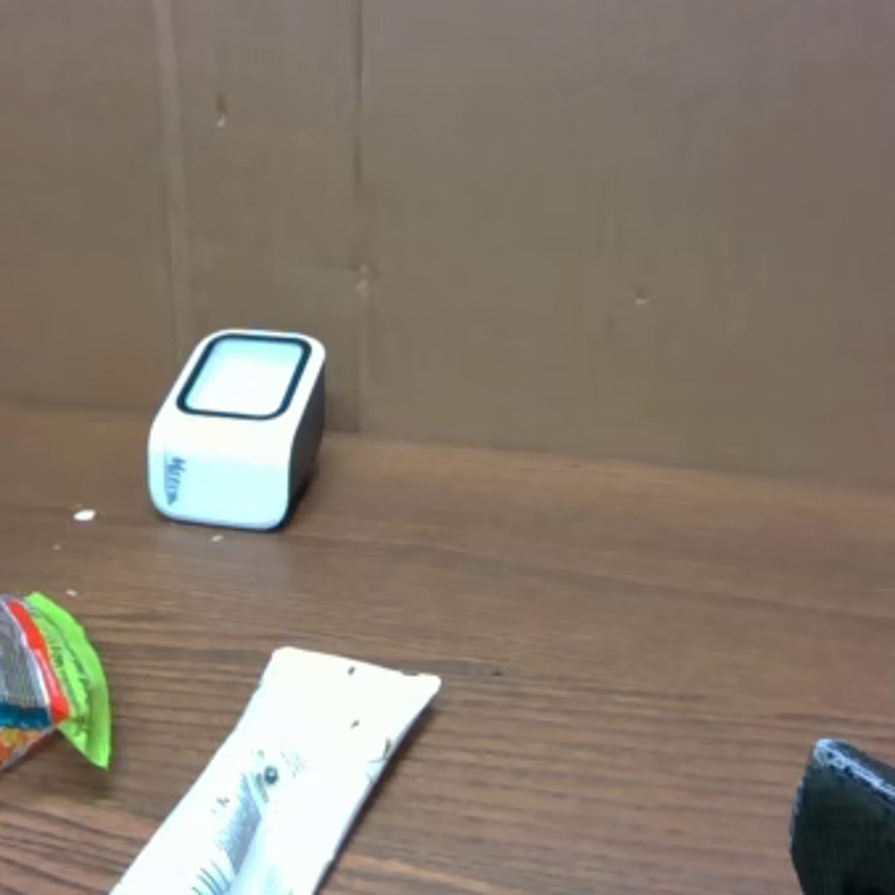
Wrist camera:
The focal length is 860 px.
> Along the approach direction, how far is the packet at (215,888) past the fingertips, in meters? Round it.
Around 0.10 m.
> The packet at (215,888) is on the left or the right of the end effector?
Left.
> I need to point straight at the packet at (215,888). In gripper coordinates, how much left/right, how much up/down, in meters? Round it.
0.05 m to the left, 0.14 m down.
